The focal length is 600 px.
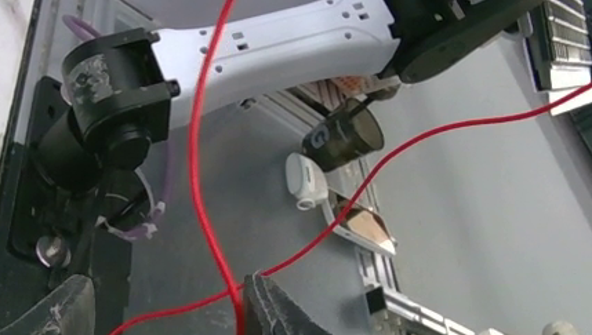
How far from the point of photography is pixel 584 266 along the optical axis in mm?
2151

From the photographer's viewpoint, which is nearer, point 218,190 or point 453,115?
point 218,190

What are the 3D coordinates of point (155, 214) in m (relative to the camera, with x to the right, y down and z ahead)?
(-0.139, 0.046, 0.573)

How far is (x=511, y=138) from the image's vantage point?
2.474 metres

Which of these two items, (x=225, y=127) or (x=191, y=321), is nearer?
(x=191, y=321)

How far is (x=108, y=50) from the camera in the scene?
42.6 centimetres

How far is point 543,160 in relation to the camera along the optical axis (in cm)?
237.4

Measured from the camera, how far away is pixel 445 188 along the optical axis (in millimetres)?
2554

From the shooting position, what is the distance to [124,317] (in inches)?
19.01

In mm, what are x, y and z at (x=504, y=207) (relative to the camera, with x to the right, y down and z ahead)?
(766, 156, 2377)

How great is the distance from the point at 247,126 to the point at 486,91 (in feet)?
6.401

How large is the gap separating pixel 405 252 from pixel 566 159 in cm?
67.7

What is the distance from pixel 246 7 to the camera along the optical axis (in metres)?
0.791

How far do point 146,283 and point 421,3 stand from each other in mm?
333

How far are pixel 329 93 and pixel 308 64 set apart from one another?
0.624 meters

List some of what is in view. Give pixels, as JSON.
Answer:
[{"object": "cable", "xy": [192, 139]}]

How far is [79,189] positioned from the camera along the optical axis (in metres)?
0.489

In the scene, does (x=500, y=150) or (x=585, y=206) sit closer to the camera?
(x=585, y=206)
